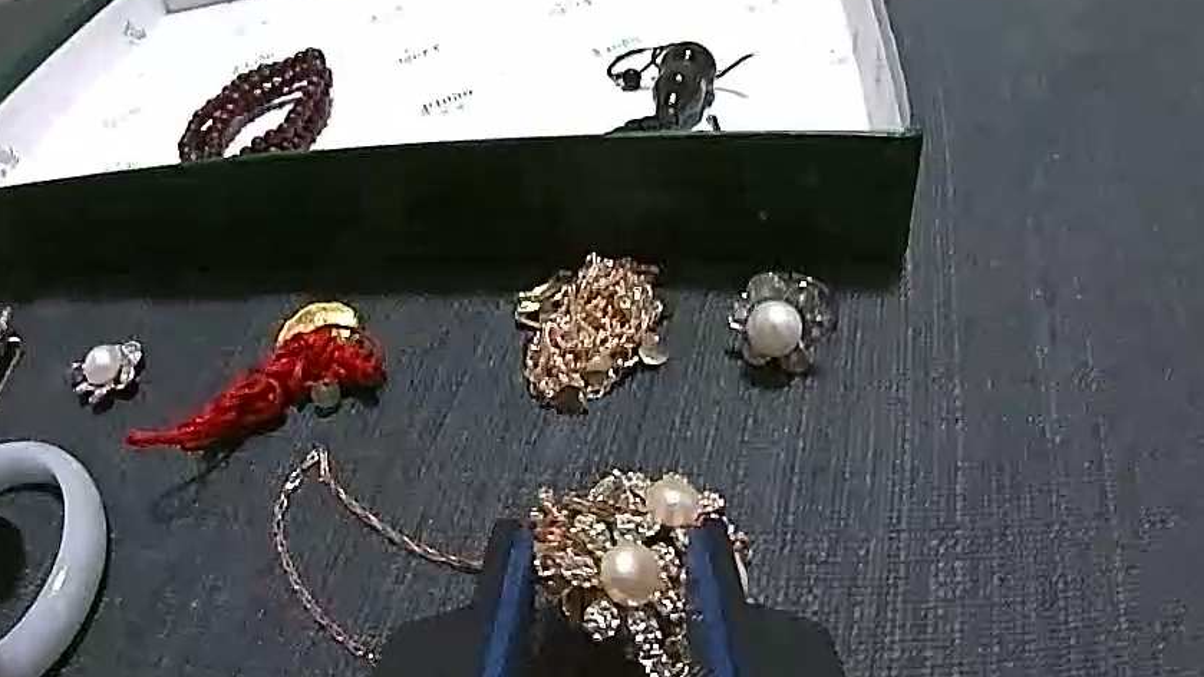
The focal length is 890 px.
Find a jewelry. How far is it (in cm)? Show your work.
Location: (591, 320)
Edge pixels: (524, 367), (654, 293)
Apparent size = √((654 − 524)² + (367 − 293)²) = 150 px
True size ≈ 3.2 cm
Distance from the camera = focal length × true size ÷ apparent size = 890 × 3.2 ÷ 150 = 19.0 cm
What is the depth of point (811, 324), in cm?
17.9
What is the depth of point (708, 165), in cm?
18.3
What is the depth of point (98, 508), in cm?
16.3
